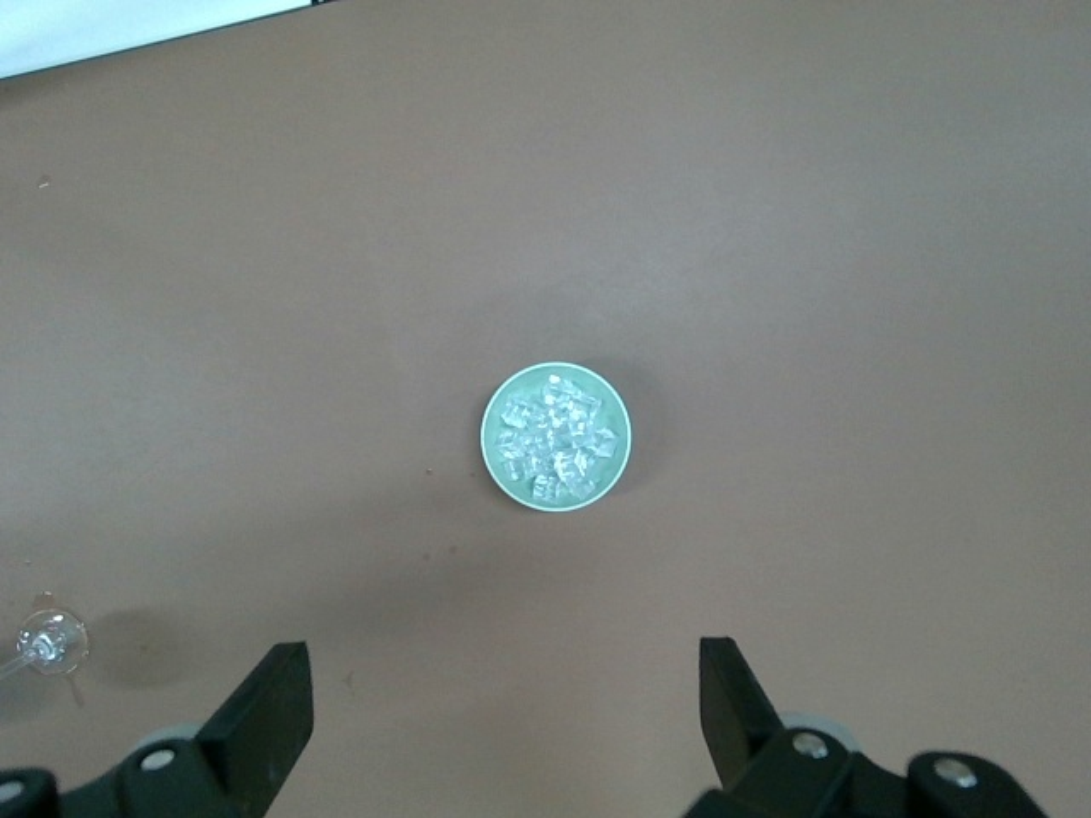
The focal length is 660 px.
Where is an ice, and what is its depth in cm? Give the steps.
Location: (556, 440)
Edges: (504, 406), (597, 472)
Size in the image = √((597 - 504)² + (472 - 406)²) = 114 px
Physical size ≈ 10.4 cm
Depth = focal length × physical size / size in the image = 660 × 10.4 / 114 = 60.2 cm
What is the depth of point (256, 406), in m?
0.641
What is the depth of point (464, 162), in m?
0.619
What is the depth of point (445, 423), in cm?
64.1
